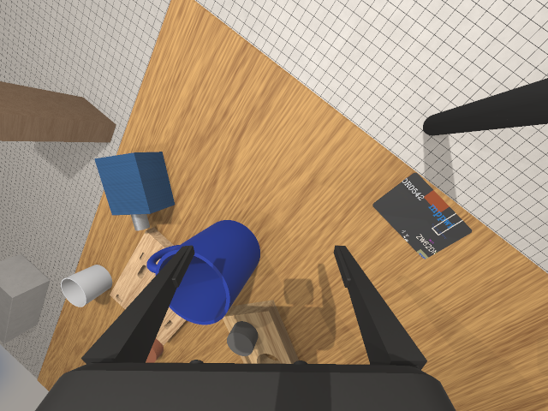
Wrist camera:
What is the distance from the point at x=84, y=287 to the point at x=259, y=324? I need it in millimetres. 312mm.
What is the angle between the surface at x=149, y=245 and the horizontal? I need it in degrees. 0 deg.
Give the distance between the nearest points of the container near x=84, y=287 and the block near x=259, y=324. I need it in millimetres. 247mm.
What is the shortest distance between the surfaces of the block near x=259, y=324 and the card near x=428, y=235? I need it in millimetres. 192mm.
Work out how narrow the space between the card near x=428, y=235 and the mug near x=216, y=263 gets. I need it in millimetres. 153mm.
